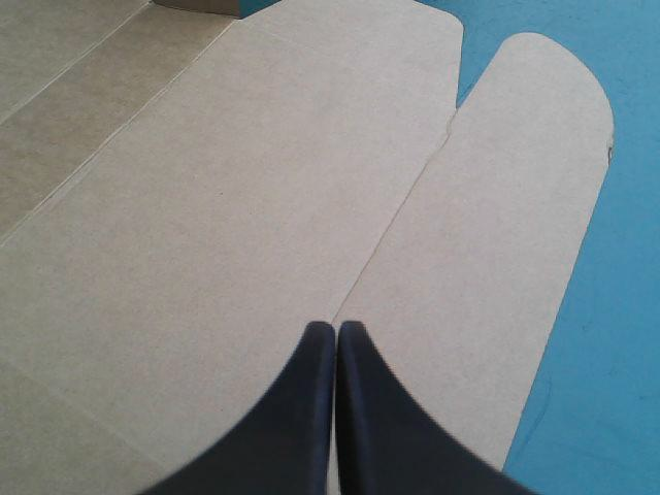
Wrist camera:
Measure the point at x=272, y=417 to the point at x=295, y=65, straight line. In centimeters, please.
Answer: around 33.6 centimeters
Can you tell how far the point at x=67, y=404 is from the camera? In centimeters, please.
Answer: around 24.6 centimeters
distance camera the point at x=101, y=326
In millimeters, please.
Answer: around 268 millimeters
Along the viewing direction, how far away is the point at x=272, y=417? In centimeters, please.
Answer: around 7.9 centimeters
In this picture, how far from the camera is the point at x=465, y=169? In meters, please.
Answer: around 0.321 meters
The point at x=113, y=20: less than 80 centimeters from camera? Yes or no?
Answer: yes
